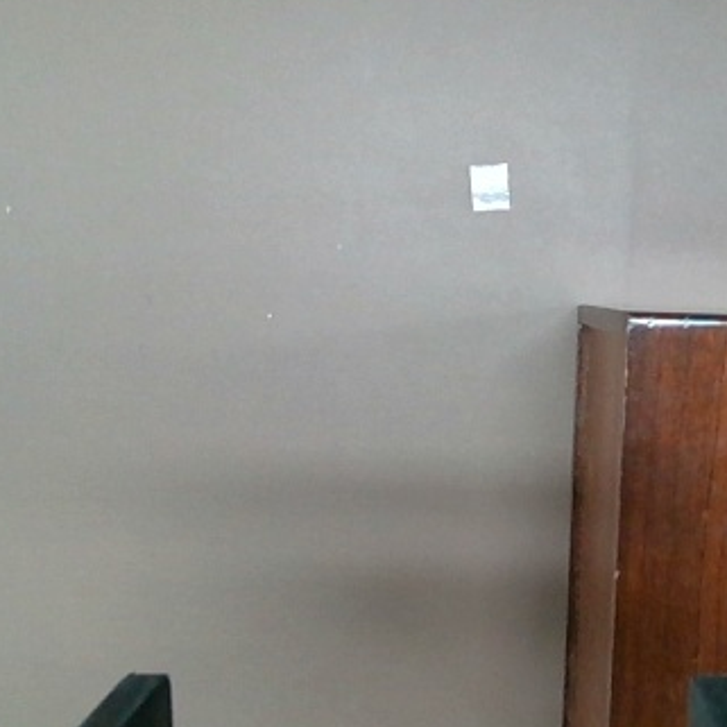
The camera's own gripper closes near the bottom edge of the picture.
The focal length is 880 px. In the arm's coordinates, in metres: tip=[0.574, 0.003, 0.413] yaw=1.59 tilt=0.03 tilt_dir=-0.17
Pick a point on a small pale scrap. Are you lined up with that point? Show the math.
Small pale scrap: at (488, 177)
Spot straight below the gripper: (475, 397)
Offset right in the picture ~ 0.011 m
Offset up in the picture ~ 0.143 m
Picture right, in the arm's axes = (cos(yaw), sin(yaw)) = (cos(1.59), sin(1.59)) = (-0.019, 1.000)
Picture up, in the arm's axes = (-sin(yaw), cos(yaw)) = (-1.000, -0.019)
Move = offset right * picture right + offset up * picture up = 0.011 * (-0.019, 1.000) + 0.143 * (-1.000, -0.019) = (-0.143, 0.008) m
Target = tip + move = (0.574, 0.003) + (-0.143, 0.008) = (0.431, 0.011) m
Length of the move = sqrt((-0.143)**2 + 0.008**2) = 0.143 m
Lined up (within 0.02 m)? 0.143 >= 0.02, so no
